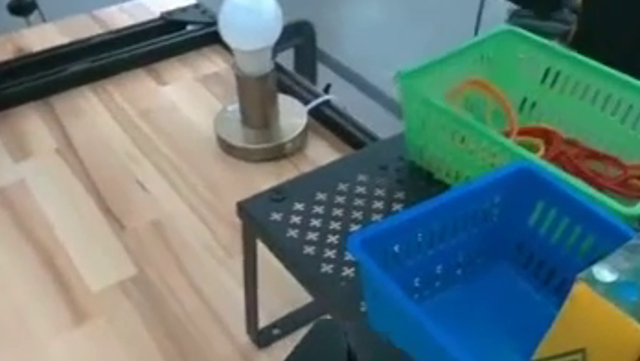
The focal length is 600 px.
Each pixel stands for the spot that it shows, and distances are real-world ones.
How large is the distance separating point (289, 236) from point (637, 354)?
0.193 metres

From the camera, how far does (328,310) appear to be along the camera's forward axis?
0.968 feet

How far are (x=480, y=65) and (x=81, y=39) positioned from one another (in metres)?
0.546

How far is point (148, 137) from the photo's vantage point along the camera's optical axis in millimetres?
629

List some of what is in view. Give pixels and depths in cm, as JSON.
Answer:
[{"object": "rack", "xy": [344, 212], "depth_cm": 34.5}]

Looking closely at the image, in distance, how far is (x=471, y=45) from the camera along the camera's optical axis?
389mm

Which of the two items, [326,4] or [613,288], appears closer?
[613,288]

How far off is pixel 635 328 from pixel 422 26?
272.9 cm

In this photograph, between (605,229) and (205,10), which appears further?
(205,10)

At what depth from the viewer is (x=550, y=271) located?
29.2 centimetres

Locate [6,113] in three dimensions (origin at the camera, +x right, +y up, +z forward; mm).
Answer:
(-349, 74, 657)

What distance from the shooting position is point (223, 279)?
480mm

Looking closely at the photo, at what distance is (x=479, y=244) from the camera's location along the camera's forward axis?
29.5 centimetres

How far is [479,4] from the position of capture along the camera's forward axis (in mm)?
2987

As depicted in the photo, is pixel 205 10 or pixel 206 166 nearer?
pixel 206 166

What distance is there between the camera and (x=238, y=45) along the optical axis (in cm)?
55.4

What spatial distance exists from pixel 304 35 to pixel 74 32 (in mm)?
306

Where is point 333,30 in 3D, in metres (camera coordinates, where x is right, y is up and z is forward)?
(0.056, 0.652, 2.715)
